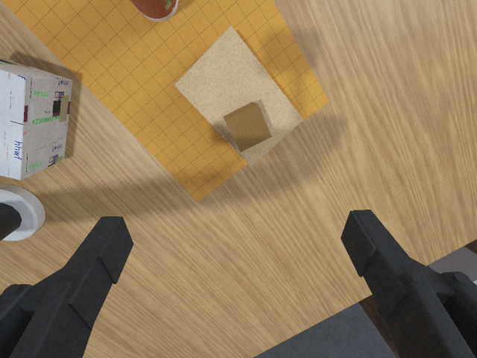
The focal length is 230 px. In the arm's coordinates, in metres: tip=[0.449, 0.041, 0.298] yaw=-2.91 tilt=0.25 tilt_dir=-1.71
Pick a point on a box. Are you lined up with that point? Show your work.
Box: pixel (235, 88)
Where the gripper would land: (219, 133)
Offset right in the image ≈ 0.022 m
Offset up in the image ≈ 0.065 m
Image right, in the arm's axes = (cos(yaw), sin(yaw)) = (cos(-2.91), sin(-2.91)) = (-0.973, -0.230)
Image up, in the arm's axes = (-sin(yaw), cos(yaw)) = (0.230, -0.973)
Move = offset right × image right + offset up × image up = 0.022 × (-0.973, -0.230) + 0.065 × (0.230, -0.973) = (-0.006, -0.068) m
New position = tip + move = (0.449, 0.041) + (-0.006, -0.068) = (0.443, -0.027) m
Distance to move = √((-0.006)² + (-0.068)²) = 0.068 m
Lined up (within 0.02 m)? 0.068 ≥ 0.02, so no
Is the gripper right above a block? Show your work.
Block: pixel (247, 126)
Where the gripper would land: (219, 133)
Offset right in the image ≈ 0.030 m
Offset up in the image ≈ 0.025 m
Image right, in the arm's axes = (cos(yaw), sin(yaw)) = (cos(-2.91), sin(-2.91)) = (-0.973, -0.230)
Image up, in the arm's axes = (-sin(yaw), cos(yaw)) = (0.230, -0.973)
Move = offset right × image right + offset up × image up = 0.030 × (-0.973, -0.230) + 0.025 × (0.230, -0.973) = (-0.023, -0.031) m
New position = tip + move = (0.449, 0.041) + (-0.023, -0.031) = (0.426, 0.010) m
Distance to move = √((-0.023)² + (-0.031)²) = 0.039 m
Lined up (within 0.02 m)? 0.039 ≥ 0.02, so no
